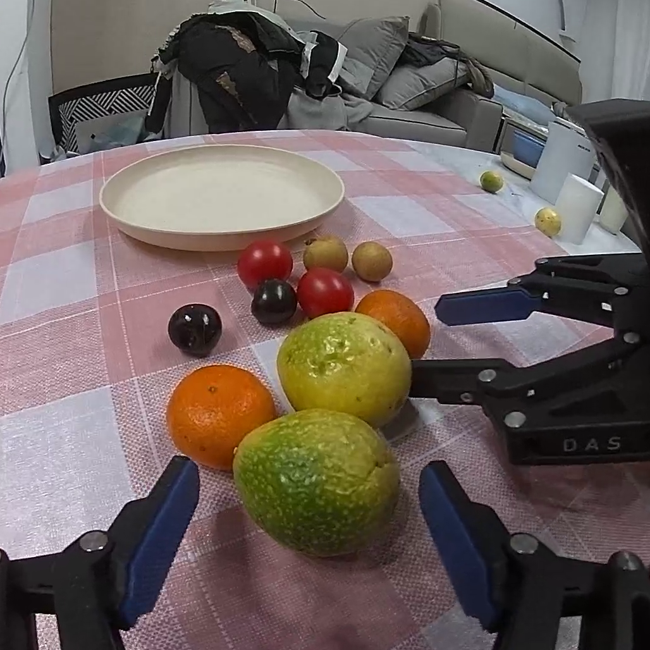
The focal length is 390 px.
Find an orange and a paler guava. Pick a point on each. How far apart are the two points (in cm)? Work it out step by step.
Orange: pixel (220, 414), depth ≈ 12.8 cm
Paler guava: pixel (343, 367), depth ≈ 13.5 cm
Difference in the image plane ≈ 4.5 cm
Depth difference = 13.5 - 12.8 = 0.7 cm
Total distance = √(difference in the image plane² + depth difference²) = √(4.5² + 0.7²) = 4.6 cm
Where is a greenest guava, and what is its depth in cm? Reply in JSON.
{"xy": [318, 481], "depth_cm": 10.2}
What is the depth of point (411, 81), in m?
1.258
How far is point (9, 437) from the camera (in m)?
0.136
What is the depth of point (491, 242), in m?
0.315
